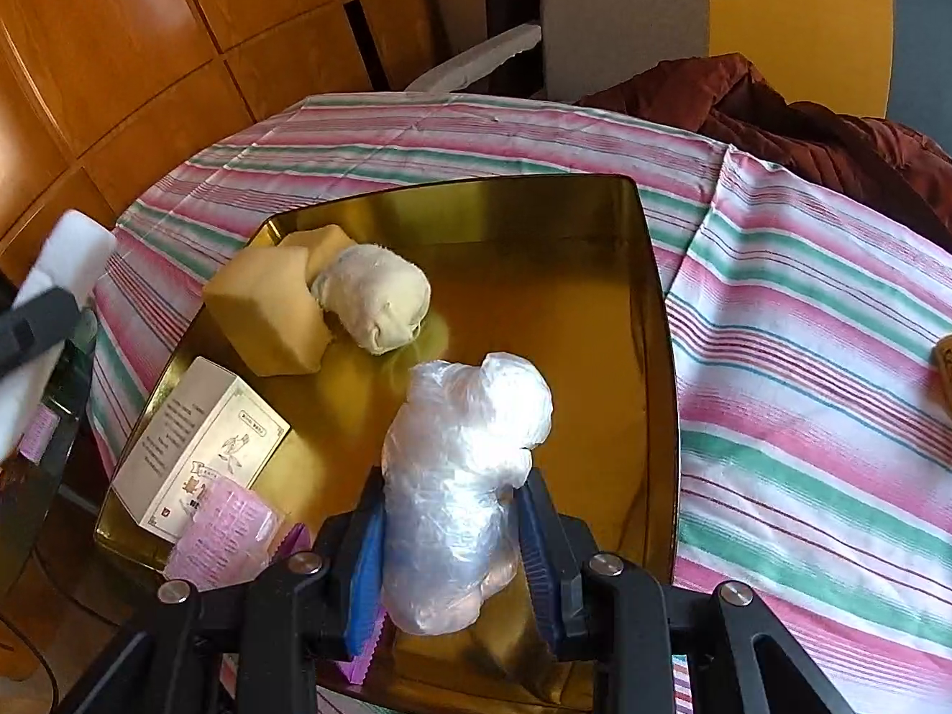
width (the cream cloth roll) (centimeters) ... 5.5
farther from camera (the cream cloth roll vs the gold tray) ... gold tray
distance camera to the pink packet (centimeters) ... 17.8
the yellow sponge range from camera (centimeters) ... 22.9
camera depth of the white box (centimeters) ... 19.6
